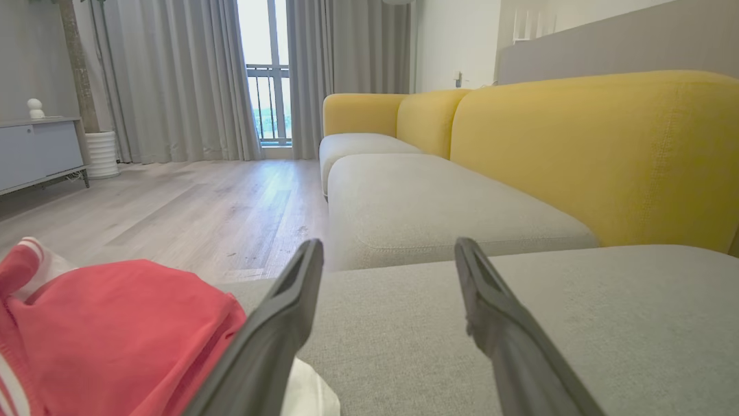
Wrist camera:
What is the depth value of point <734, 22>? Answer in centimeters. ~70.4 centimeters
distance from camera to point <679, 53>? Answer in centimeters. ~84.1 centimeters
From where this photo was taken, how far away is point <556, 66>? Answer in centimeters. ~134.8 centimeters
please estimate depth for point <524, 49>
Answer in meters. ~1.566 meters
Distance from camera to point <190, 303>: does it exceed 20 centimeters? yes
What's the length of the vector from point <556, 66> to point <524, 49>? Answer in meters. ~0.278 meters
